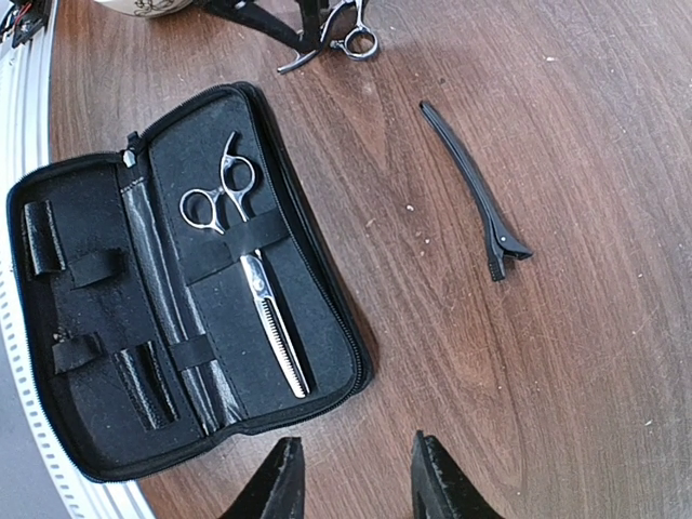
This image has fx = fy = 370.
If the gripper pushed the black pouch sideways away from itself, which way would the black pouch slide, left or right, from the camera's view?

left

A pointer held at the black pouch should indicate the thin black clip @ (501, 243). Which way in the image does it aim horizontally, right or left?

right

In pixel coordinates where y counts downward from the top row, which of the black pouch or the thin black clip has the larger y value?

the black pouch

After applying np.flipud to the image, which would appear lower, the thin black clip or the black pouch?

the thin black clip

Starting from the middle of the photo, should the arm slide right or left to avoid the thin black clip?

left

